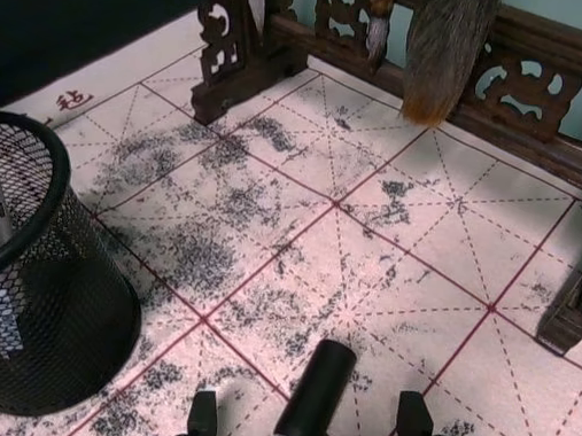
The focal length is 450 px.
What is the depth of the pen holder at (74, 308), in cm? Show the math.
Physical span ≈ 12.4 cm
Edge pixels: (30, 119), (30, 414)
Apparent span = 414 − 119 = 295 px
Depth = focal length × physical span ÷ apparent span = 450 × 12.4 ÷ 295 = 18.9 cm
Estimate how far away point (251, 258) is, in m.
0.246
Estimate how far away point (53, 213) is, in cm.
14.2
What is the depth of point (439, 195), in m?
0.267
